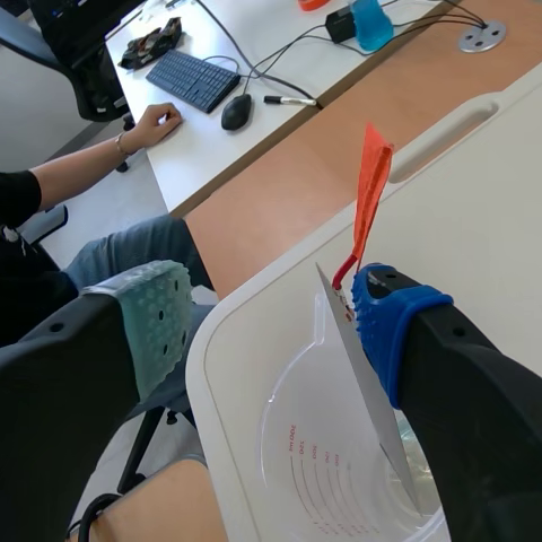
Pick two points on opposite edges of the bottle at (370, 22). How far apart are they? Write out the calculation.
True span ≈ 6.2 cm
Endpoints: (356, 26), (389, 19)
Apparent span = √((389 - 356)² + (26 - 19)²) = 34 px
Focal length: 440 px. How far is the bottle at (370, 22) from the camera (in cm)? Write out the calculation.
Depth = focal length × true span / apparent span = 440 × 6.2 / 34 = 80.2 cm
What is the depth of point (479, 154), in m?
0.325
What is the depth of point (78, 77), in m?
2.133
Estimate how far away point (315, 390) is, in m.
0.288
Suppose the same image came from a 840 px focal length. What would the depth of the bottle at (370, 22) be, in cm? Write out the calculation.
Depth = focal length × true span / apparent span = 840 × 6.2 / 34 = 153.2 cm
